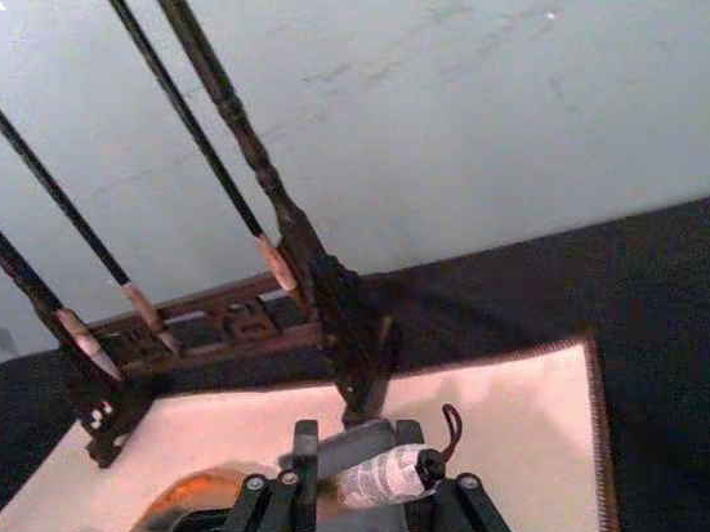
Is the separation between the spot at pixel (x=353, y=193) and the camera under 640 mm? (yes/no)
Yes.
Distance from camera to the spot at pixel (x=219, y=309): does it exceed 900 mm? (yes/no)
No.
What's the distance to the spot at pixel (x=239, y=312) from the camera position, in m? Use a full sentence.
The spot at pixel (x=239, y=312) has a depth from the camera of 0.344 m.
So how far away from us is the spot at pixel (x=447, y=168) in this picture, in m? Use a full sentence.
The depth of the spot at pixel (x=447, y=168) is 0.406 m.
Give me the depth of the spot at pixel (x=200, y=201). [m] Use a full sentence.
The spot at pixel (x=200, y=201) appears at a camera distance of 0.505 m.
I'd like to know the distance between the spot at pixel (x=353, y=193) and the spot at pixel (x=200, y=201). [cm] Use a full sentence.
The segment joining the spot at pixel (x=353, y=193) and the spot at pixel (x=200, y=201) has a length of 16.5 cm.
